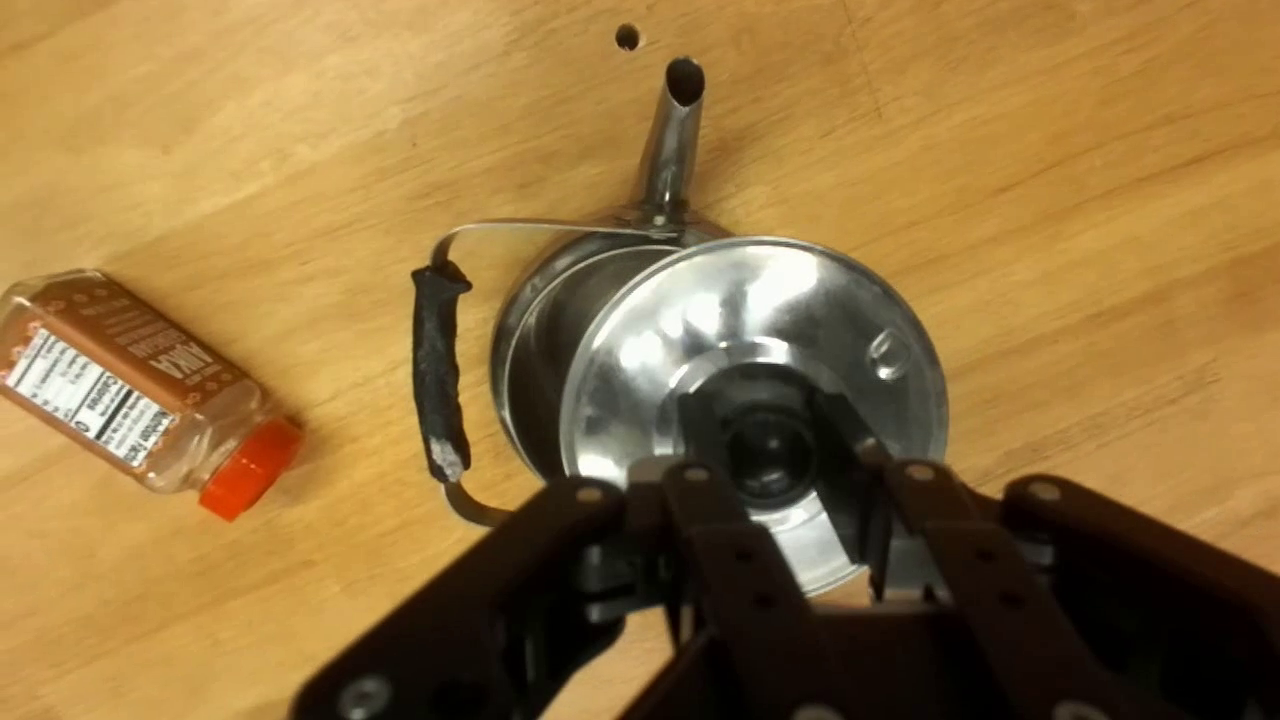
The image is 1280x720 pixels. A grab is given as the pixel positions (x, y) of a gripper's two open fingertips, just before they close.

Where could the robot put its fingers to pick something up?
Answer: [[400, 363], [501, 361]]

